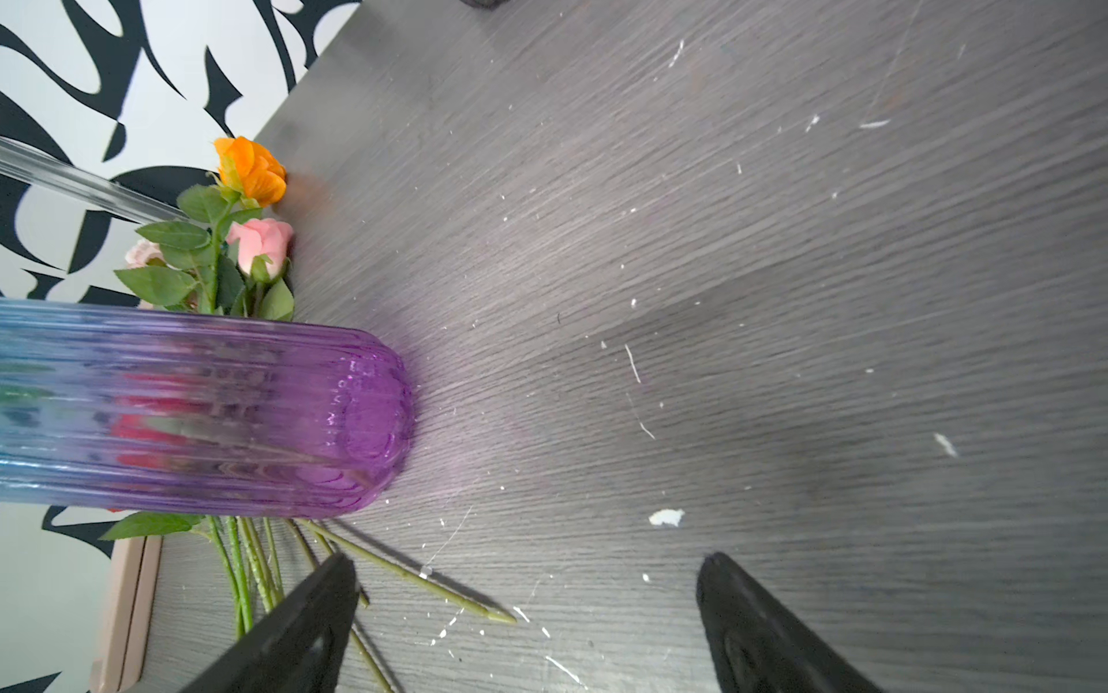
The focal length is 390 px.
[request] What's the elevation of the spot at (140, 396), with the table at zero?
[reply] 12 centimeters
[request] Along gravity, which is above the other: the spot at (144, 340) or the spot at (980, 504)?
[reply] The spot at (144, 340)
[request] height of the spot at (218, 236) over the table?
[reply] 6 centimeters
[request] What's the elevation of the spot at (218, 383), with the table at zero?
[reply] 9 centimeters
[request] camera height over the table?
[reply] 15 centimeters
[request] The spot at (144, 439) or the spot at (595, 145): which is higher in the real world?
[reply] The spot at (144, 439)
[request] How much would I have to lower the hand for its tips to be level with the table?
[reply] 7 centimeters
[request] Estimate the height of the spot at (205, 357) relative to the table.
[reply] 10 centimeters
